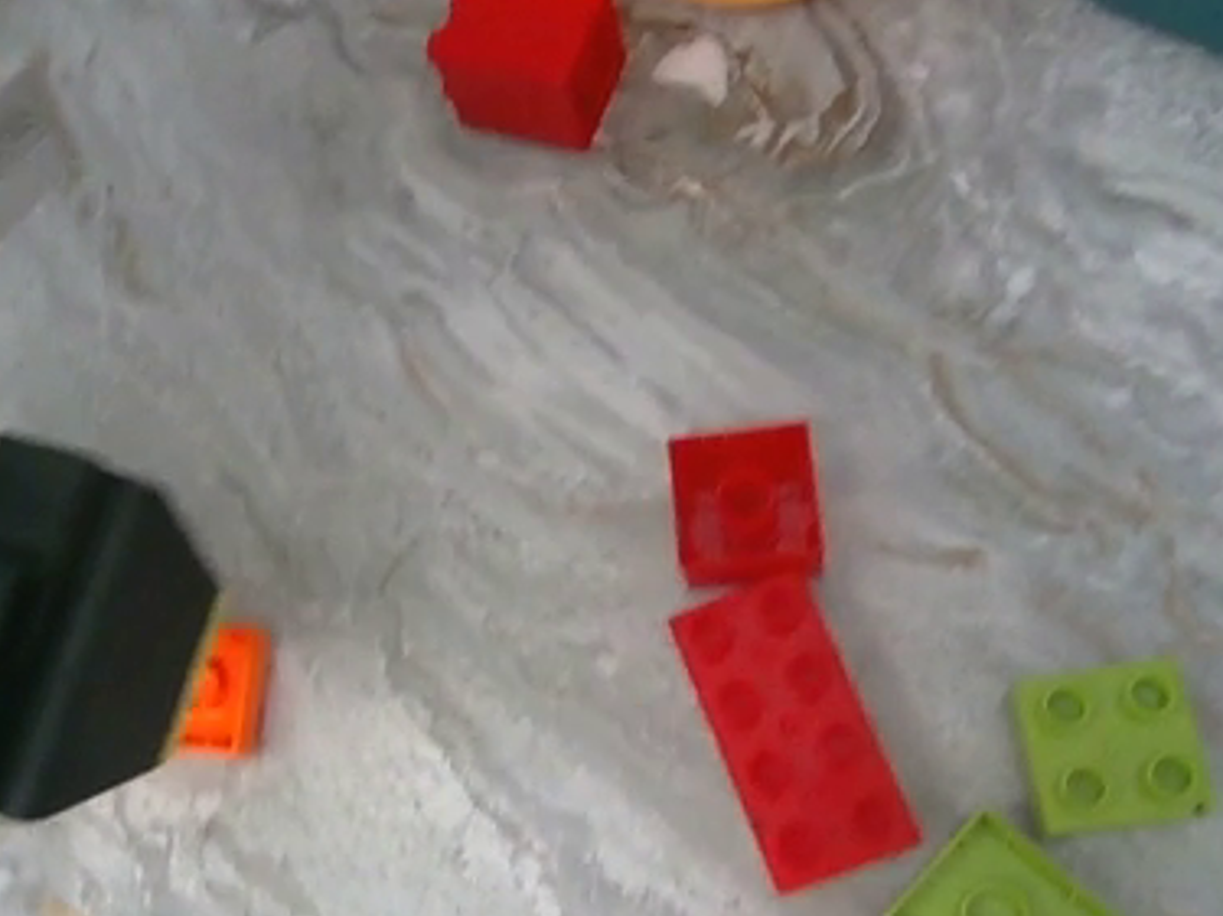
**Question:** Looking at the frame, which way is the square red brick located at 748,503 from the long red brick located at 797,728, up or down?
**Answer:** up

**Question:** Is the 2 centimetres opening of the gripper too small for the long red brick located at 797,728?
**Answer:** Yep

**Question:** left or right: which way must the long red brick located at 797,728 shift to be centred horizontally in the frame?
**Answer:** left

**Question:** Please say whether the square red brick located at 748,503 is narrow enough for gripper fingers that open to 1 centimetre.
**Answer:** Nope

